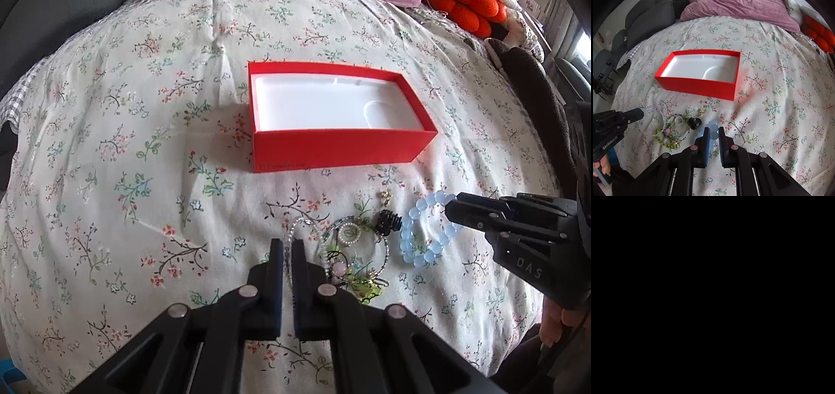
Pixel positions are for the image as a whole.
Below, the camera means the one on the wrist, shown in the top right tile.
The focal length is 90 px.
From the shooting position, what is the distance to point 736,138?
15.6 cm

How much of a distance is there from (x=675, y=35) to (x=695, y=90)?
1.166 feet

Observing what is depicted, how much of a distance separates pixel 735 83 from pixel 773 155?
14.9 cm

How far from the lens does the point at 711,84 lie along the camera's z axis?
154mm

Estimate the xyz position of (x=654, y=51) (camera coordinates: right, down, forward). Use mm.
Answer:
(-306, -280, 342)

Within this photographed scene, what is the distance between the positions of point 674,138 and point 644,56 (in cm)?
54.2

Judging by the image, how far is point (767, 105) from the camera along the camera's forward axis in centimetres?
16.7

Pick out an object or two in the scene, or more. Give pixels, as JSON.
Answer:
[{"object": "mauve pillow", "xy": [738, 11]}, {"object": "dark grey cushion", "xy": [650, 19]}]

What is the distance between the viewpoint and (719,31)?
10.83 inches

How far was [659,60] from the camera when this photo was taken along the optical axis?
0.929 ft

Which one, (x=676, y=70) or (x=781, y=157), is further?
(x=676, y=70)

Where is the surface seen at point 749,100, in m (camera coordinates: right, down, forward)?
(0.070, -0.012, 0.178)

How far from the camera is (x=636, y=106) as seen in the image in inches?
8.45

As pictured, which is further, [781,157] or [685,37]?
[685,37]

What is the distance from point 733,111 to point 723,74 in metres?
0.08

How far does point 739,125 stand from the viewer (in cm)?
16.4

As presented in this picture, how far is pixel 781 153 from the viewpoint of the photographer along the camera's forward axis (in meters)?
0.13

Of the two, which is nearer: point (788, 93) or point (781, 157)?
point (781, 157)
